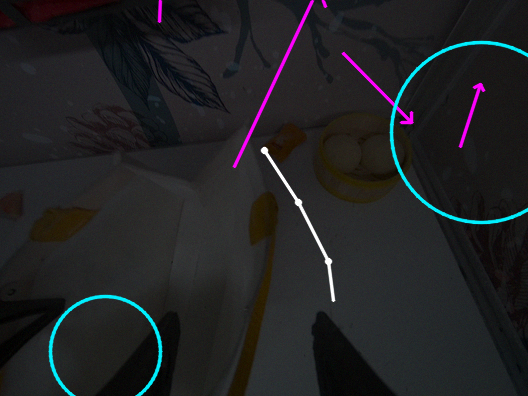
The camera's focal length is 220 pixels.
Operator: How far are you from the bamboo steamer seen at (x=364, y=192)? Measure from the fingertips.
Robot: 15.4 inches
